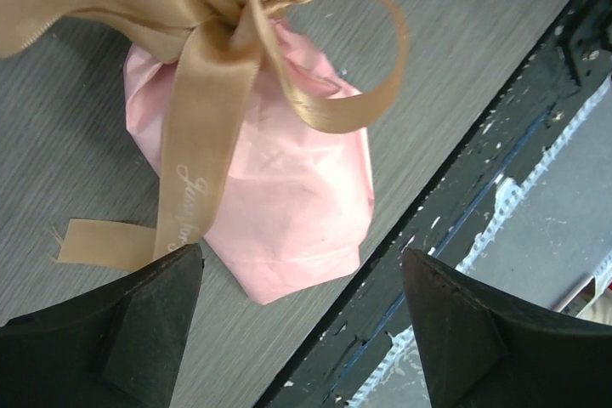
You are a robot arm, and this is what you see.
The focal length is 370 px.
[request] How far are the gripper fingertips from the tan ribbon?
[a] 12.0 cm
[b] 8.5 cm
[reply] [b]
